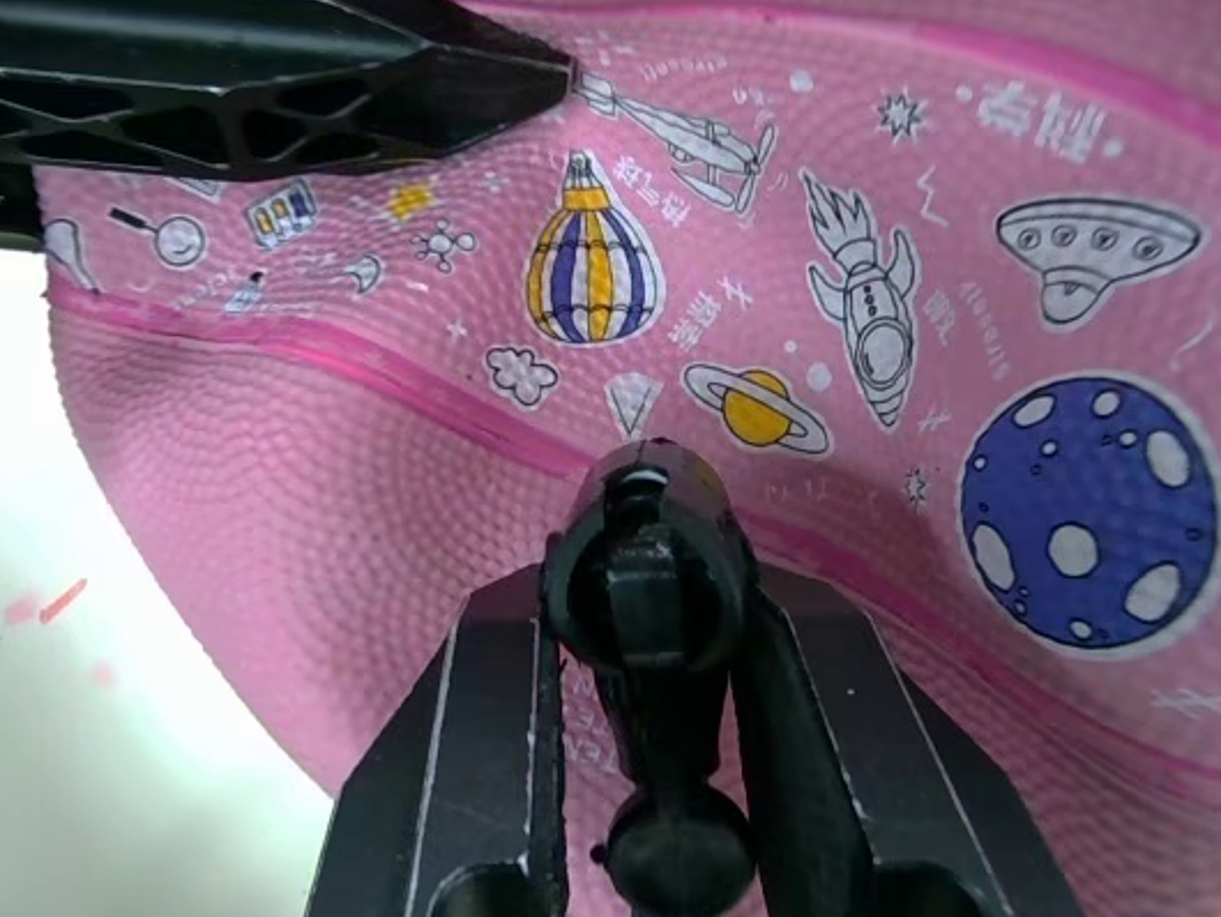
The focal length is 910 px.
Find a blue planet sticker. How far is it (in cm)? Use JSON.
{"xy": [1093, 505], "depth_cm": 8.6}
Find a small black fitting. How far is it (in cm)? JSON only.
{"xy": [648, 590], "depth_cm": 8.2}
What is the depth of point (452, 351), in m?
0.122
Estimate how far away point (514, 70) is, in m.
0.106
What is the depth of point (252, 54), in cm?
10.0
